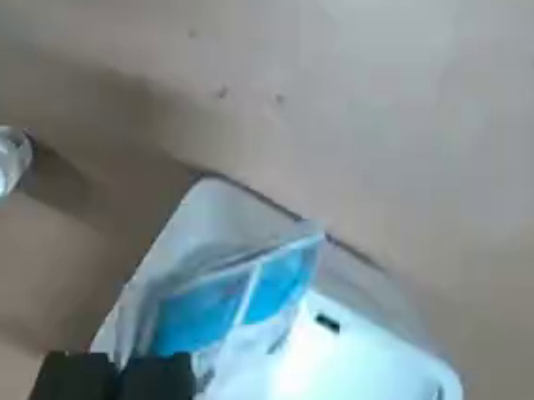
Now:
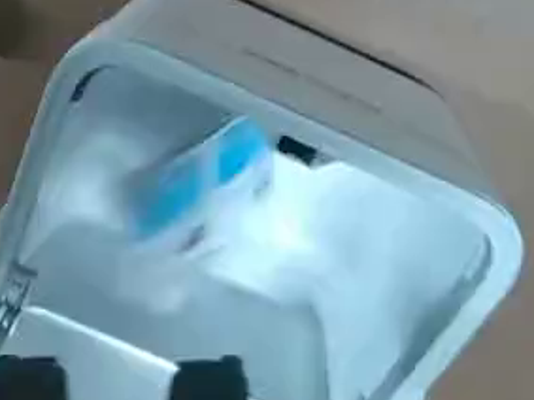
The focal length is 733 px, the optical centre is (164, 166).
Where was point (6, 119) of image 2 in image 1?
[58, 263]
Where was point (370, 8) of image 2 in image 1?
[346, 212]
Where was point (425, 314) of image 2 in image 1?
out of view
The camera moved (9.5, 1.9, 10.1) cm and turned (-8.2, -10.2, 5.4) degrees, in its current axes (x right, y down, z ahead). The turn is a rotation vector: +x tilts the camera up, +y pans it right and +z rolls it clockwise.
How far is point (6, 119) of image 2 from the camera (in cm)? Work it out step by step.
Same point in image 1: (58, 263)
Lens distortion: small
Corrected for the turn = (58, 263) rotated by (8.2, 10.2, -5.4) degrees = (194, 160)
Shift in x = 194 - 6 = 188 px
Pixels from centre = 194 - 164 = 30 px
Depth = (focal length * move right - pixels from centre * move ahead) / shift = (733 * 9.5 - 30 * 10.1) / 188 = (6963.5 - 303) / 188 = 6660.5 / 188 = 35.4 cm
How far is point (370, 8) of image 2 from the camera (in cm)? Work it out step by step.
Same point in image 1: (346, 212)
Lens distortion: small
Corrected for the turn = (346, 212) rotated by (8.2, 10.2, -5.4) degrees = (492, 81)
Shift in x = 492 - 370 = 122 px
Pixels from centre = 492 - 164 = 328 px
Depth = (focal length * move right - pixels from centre * move ahead) / shift = (733 * 9.5 - 328 * 10.1) / 122 = (6963.5 - 3312.8) / 122 = 3650.7 / 122 = 29.9 cm
